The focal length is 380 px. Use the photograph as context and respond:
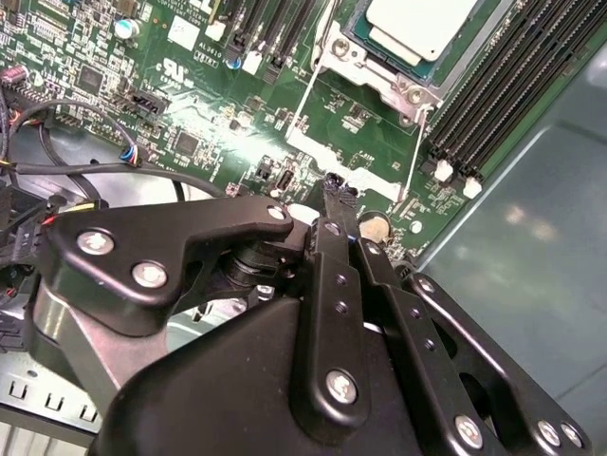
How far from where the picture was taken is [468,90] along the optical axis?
194mm

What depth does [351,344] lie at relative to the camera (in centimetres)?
7.4

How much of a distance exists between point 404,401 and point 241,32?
0.554 feet

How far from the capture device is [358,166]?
0.721ft

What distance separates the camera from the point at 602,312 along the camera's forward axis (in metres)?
0.133

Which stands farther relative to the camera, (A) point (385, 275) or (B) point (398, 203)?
(B) point (398, 203)

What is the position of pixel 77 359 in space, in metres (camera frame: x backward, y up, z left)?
(-0.067, -0.024, 0.040)

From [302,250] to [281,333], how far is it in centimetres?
4.4

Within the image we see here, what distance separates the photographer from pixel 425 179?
0.223 m

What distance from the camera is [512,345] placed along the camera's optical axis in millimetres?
160

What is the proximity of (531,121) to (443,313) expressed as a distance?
151 millimetres

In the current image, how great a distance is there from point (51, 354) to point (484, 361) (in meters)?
0.103

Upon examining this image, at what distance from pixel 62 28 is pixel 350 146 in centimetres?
16.0

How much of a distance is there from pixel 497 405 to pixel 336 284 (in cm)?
5.1

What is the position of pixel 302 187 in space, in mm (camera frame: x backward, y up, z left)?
(-227, 23, 0)

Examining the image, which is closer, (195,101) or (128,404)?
(128,404)

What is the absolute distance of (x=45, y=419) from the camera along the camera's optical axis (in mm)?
209

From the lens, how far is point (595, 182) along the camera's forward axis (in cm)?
15.8

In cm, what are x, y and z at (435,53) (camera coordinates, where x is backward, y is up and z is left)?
(-18.2, 8.4, -6.5)

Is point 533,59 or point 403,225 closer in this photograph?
point 533,59

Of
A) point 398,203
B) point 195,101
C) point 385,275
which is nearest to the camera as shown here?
point 385,275

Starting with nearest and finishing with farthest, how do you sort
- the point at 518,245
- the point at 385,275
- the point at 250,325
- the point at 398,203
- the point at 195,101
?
the point at 250,325 → the point at 385,275 → the point at 518,245 → the point at 195,101 → the point at 398,203

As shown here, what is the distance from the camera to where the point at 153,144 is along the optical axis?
0.215 m
